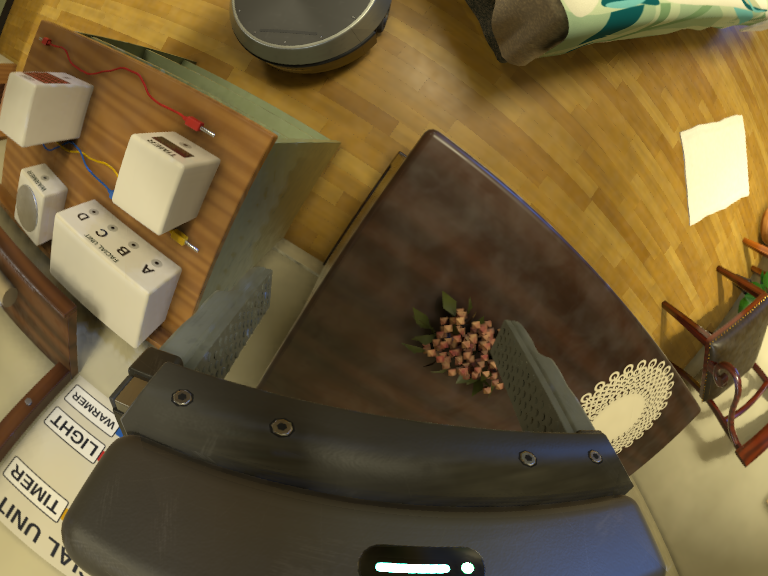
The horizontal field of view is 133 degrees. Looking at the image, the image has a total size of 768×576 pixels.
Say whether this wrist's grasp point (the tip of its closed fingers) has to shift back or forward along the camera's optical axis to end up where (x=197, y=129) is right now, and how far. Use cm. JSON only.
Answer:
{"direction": "forward", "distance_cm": 25.4}

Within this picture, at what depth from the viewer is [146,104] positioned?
15.45 inches

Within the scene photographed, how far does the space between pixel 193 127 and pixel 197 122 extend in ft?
0.03

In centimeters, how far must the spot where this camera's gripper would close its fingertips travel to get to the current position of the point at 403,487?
10.6

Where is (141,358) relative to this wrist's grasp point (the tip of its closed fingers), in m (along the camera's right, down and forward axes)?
(-0.065, 0.006, -0.084)

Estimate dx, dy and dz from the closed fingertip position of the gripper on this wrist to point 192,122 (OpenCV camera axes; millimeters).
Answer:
(-293, -264, 248)

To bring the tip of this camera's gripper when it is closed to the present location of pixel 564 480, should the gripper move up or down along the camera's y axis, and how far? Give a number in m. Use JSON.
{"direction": "down", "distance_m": 0.028}

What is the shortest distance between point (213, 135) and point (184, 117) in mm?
65

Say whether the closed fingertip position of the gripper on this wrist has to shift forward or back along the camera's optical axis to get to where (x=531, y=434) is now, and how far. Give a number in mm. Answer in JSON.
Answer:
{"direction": "back", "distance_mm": 86}

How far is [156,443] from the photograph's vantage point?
4.3 cm

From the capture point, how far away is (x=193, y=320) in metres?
0.10

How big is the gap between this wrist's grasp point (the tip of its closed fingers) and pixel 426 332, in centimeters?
21.7

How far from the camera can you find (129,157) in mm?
331

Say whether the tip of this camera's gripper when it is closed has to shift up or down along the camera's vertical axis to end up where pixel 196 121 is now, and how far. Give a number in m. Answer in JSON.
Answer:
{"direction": "up", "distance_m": 0.264}

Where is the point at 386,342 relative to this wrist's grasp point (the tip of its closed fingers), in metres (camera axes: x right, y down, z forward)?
(0.001, 0.049, 0.216)

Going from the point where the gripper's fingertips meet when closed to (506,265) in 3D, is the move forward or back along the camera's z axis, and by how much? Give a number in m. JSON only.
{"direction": "forward", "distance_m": 0.174}

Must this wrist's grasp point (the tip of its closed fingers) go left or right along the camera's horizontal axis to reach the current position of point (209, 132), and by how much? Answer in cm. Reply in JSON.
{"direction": "left", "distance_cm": 26.5}

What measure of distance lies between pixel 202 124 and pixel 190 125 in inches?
0.77

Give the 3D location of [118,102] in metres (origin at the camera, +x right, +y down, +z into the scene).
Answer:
(-0.470, -0.329, 0.384)

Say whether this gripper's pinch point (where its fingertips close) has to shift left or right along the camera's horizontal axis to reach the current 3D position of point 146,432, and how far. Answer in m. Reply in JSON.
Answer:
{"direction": "left", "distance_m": 0.043}
